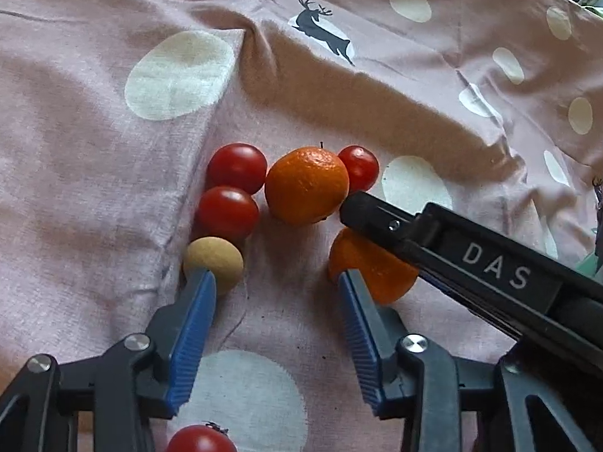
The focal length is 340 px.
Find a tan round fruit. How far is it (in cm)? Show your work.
Pixel: (214, 254)
Edge pixels: (187, 248), (241, 278)
Span in pixels = √((241 - 187)² + (278 - 248)²) = 62 px
Physical span ≈ 2.6 cm
Distance = focal length × physical span / span in pixels = 340 × 2.6 / 62 = 14.3 cm
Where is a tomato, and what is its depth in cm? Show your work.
Pixel: (239, 166)
Edge pixels: (211, 159), (266, 173)
Span in pixels = √((266 - 211)² + (173 - 159)²) = 57 px
Physical span ≈ 2.8 cm
Distance = focal length × physical span / span in pixels = 340 × 2.8 / 57 = 16.7 cm
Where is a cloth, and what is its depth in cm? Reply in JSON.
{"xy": [28, 138], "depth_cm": 14.4}
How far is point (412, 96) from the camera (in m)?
0.24
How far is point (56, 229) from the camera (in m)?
0.13
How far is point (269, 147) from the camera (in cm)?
20.4
